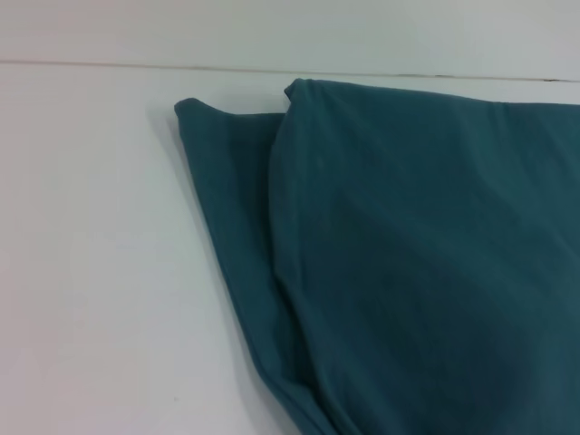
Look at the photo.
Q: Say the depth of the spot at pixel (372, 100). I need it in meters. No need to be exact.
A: 0.30
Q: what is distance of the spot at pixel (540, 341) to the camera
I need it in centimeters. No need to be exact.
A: 24
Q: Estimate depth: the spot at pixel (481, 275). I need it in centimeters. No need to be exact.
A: 25
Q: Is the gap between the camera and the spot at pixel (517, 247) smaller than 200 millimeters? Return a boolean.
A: false
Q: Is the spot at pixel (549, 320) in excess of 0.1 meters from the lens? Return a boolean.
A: true
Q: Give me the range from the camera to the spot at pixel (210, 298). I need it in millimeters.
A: 225
